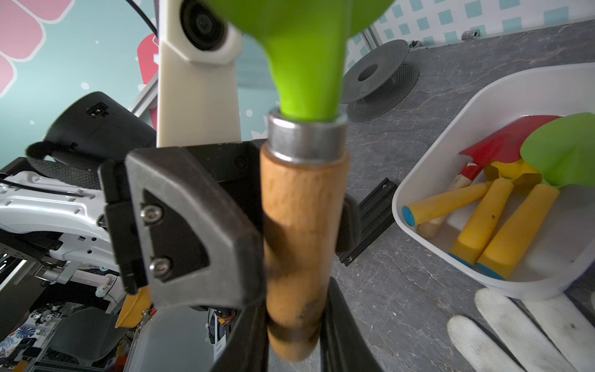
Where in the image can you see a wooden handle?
[305, 209]

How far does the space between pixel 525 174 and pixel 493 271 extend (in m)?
0.110

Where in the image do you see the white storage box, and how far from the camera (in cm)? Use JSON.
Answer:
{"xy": [419, 180], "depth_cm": 29.8}

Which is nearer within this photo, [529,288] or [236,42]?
[236,42]

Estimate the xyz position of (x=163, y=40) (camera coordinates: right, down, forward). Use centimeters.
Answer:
(-6.0, -6.1, 9.7)

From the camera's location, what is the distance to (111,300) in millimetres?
1031

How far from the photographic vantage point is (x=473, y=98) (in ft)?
0.956

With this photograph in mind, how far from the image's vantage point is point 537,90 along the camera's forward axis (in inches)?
10.36

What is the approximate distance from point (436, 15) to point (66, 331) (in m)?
2.012

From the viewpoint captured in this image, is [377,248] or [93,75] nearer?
[377,248]

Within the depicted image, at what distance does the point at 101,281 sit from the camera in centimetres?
102.7

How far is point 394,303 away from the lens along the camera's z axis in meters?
0.277

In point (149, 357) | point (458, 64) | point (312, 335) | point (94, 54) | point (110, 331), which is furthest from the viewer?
point (110, 331)

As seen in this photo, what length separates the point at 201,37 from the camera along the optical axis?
0.100 metres

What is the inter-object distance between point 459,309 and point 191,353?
1.879 feet

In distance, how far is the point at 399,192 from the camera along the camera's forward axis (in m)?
0.289

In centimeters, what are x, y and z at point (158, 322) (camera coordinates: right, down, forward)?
(-45.8, 45.6, 71.1)

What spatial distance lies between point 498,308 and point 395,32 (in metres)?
0.686

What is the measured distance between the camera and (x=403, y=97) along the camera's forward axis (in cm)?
48.8
